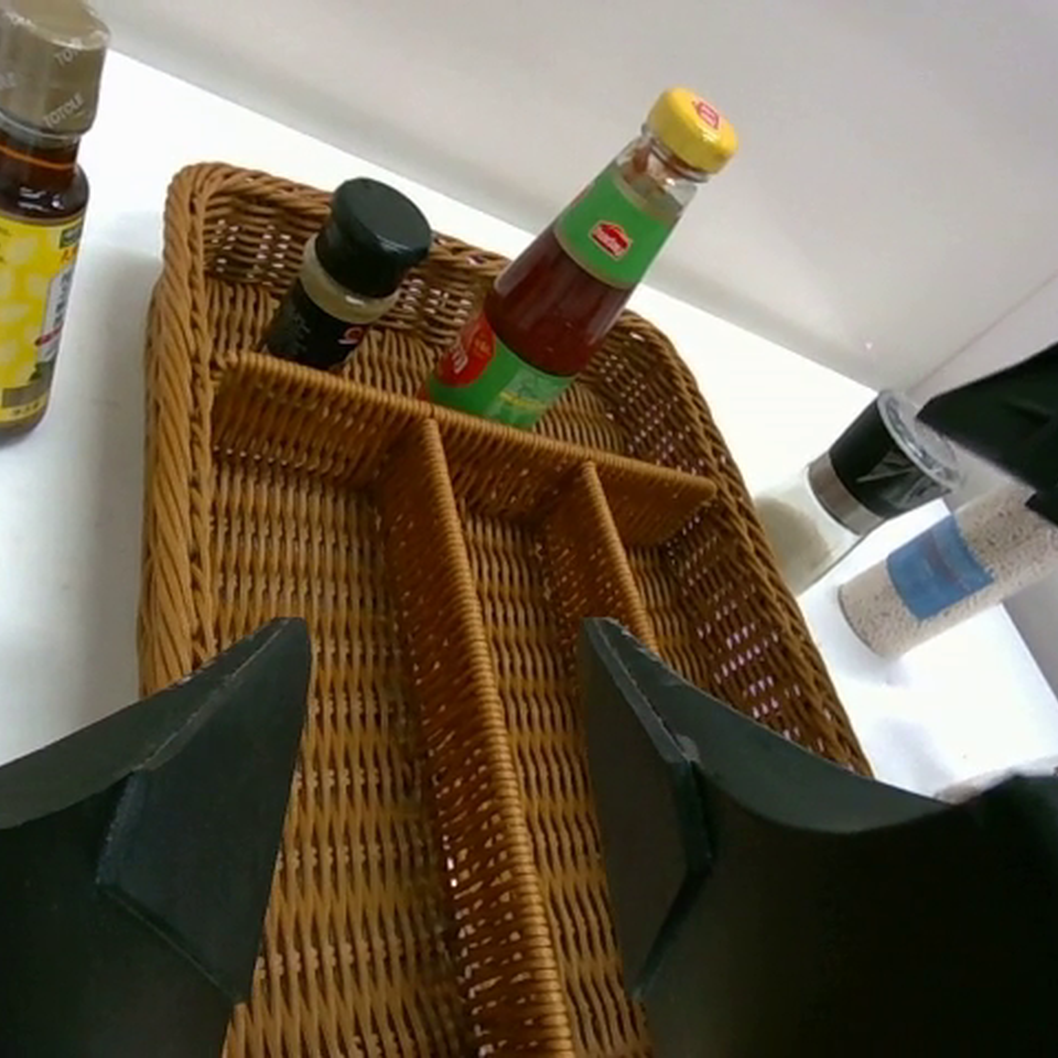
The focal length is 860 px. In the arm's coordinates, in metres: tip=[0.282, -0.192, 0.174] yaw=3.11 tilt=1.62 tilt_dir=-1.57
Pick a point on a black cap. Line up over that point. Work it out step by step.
Black cap: at (378, 236)
Going straight down, the gripper lands at: (167, 910)
Error right in the image ≈ -0.006 m (measured parallel to the ground, though from here the point appears right of the landing spot)
Error up in the image ≈ 0.201 m
Image right, in the arm's axes = (cos(yaw), sin(yaw)) = (cos(3.11), sin(3.11)) = (-1.000, 0.032)
Image up, in the arm's axes = (-sin(yaw), cos(yaw)) = (-0.032, -1.000)
Move = error right × image right + error up × image up = -0.006 × (-1.000, 0.032) + 0.201 × (-0.032, -1.000) = (0.000, -0.201) m
New position = tip + move = (0.282, -0.192) + (0.000, -0.201) = (0.282, -0.393) m
Length of the move = √(0.000² + (-0.201)²) = 0.201 m
Already lined up (within 0.02 m)? 0.201 ≥ 0.02, so no
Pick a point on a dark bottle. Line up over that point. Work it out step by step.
Dark bottle: at (14, 186)
Going straight down, the gripper lands at: (167, 910)
Error right in the image ≈ -0.111 m
Error up in the image ≈ 0.143 m
Image right, in the arm's axes = (cos(yaw), sin(yaw)) = (cos(3.11), sin(3.11)) = (-1.000, 0.032)
Image up, in the arm's axes = (-sin(yaw), cos(yaw)) = (-0.032, -1.000)
Move = error right × image right + error up × image up = -0.111 × (-1.000, 0.032) + 0.143 × (-0.032, -1.000) = (0.106, -0.147) m
New position = tip + move = (0.282, -0.192) + (0.106, -0.147) = (0.388, -0.339) m
Length of the move = √(0.106² + (-0.147)²) = 0.181 m
Already lined up (within 0.02 m)? 0.181 ≥ 0.02, so no
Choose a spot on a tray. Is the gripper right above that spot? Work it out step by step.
Tray: at (441, 541)
Going straight down, the gripper lands at: (167, 910)
Error right in the image ≈ 0.056 m
Error up in the image ≈ 0.128 m
Image right, in the arm's axes = (cos(yaw), sin(yaw)) = (cos(3.11), sin(3.11)) = (-1.000, 0.032)
Image up, in the arm's axes = (-sin(yaw), cos(yaw)) = (-0.032, -1.000)
Move = error right × image right + error up × image up = 0.056 × (-1.000, 0.032) + 0.128 × (-0.032, -1.000) = (-0.060, -0.126) m
New position = tip + move = (0.282, -0.192) + (-0.060, -0.126) = (0.222, -0.318) m
Length of the move = √((-0.060)² + (-0.126)²) = 0.140 m
Lined up (within 0.02 m)? 0.140 ≥ 0.02, so no
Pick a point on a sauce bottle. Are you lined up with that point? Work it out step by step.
Sauce bottle: at (549, 314)
Going straight down, the gripper lands at: (167, 910)
Error right in the image ≈ 0.067 m
Error up in the image ≈ 0.207 m
Image right, in the arm's axes = (cos(yaw), sin(yaw)) = (cos(3.11), sin(3.11)) = (-1.000, 0.032)
Image up, in the arm's axes = (-sin(yaw), cos(yaw)) = (-0.032, -1.000)
Move = error right × image right + error up × image up = 0.067 × (-1.000, 0.032) + 0.207 × (-0.032, -1.000) = (-0.074, -0.205) m
New position = tip + move = (0.282, -0.192) + (-0.074, -0.205) = (0.208, -0.397) m
Length of the move = √((-0.074)² + (-0.205)²) = 0.218 m
Lined up (within 0.02 m)? 0.218 ≥ 0.02, so no
